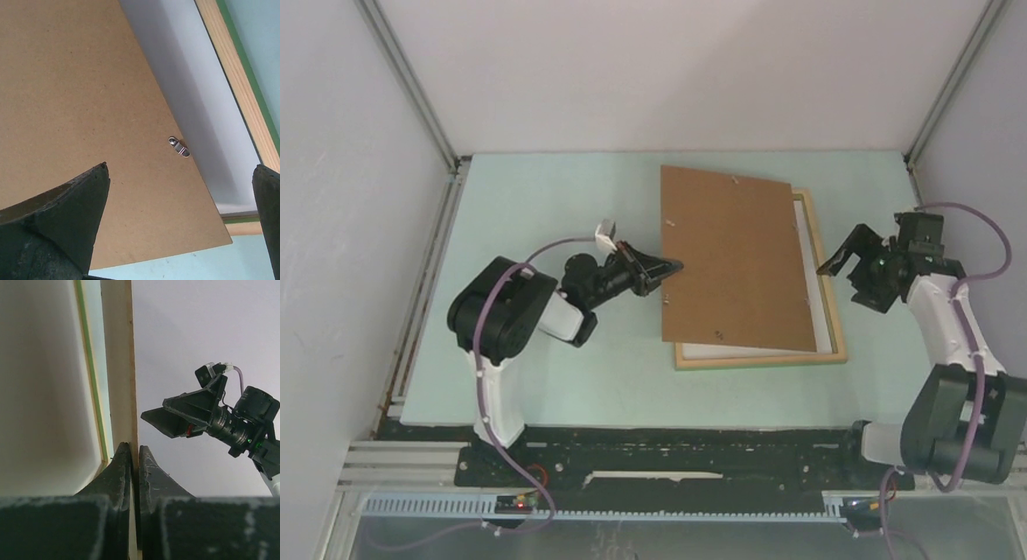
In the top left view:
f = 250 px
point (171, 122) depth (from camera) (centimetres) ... 21.4
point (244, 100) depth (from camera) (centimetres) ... 20.4
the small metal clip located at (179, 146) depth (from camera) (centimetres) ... 21.8
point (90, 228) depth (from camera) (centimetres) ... 12.4
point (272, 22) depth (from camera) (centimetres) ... 18.3
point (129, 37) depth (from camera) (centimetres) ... 20.6
